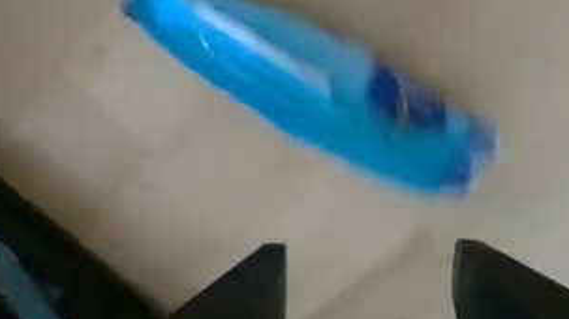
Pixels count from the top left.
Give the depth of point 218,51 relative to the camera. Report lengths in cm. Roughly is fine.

19 cm from the camera.

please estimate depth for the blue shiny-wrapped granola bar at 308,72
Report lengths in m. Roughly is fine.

0.19 m from the camera.

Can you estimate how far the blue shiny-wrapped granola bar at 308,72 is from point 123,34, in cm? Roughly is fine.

Looks like 8 cm.

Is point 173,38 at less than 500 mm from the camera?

yes

